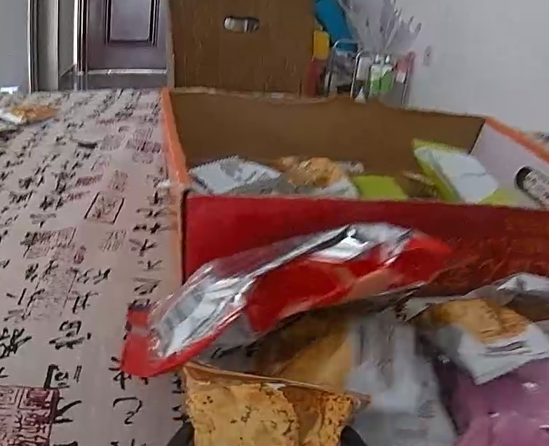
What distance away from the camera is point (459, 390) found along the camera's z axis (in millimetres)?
213

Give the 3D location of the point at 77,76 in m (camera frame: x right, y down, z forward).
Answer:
(-1.713, -1.343, 4.303)

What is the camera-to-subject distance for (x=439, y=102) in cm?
196.5

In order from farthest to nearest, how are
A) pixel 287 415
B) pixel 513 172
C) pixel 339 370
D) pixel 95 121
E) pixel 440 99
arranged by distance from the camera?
1. pixel 440 99
2. pixel 95 121
3. pixel 513 172
4. pixel 339 370
5. pixel 287 415

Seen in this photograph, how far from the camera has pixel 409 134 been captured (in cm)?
50.9

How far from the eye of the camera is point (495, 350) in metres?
0.210

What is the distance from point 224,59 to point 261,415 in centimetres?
123.1

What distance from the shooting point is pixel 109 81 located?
4.195 meters

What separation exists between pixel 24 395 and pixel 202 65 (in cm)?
112.7

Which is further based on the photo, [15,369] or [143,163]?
[143,163]

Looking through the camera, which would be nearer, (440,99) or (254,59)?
(254,59)

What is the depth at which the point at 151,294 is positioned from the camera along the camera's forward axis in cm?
29.0

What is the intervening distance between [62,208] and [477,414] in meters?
0.318

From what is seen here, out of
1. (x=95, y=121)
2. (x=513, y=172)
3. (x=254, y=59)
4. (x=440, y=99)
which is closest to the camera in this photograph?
(x=513, y=172)

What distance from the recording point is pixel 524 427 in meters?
0.197

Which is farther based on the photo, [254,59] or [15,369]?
[254,59]

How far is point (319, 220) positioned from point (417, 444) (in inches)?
4.63

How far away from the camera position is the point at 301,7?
1.317 meters

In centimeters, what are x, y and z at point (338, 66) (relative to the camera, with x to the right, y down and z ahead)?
(29.6, -74.1, 238.8)

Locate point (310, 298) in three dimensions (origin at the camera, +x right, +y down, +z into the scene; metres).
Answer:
(0.012, 0.026, 0.178)

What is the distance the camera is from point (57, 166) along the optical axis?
17.80 inches

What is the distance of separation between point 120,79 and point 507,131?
425.6 cm

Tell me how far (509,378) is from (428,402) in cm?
5.0
